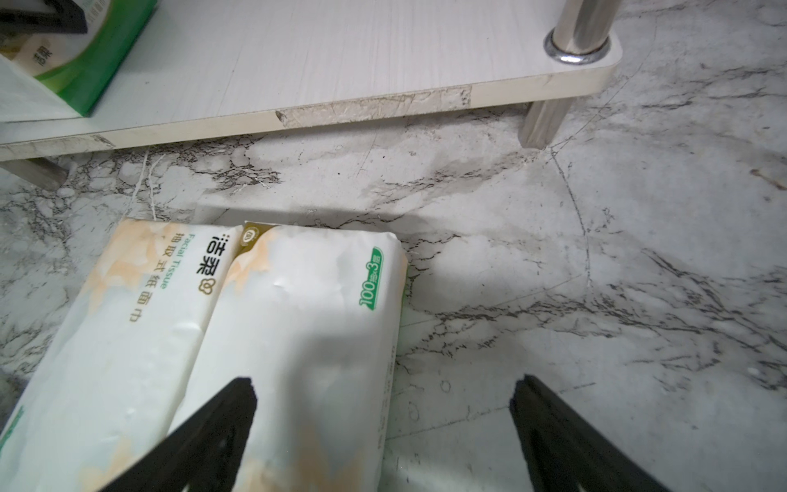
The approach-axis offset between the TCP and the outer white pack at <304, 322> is 3.1 centimeters.
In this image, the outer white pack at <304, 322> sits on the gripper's left.
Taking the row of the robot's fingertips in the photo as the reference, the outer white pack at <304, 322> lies above it.
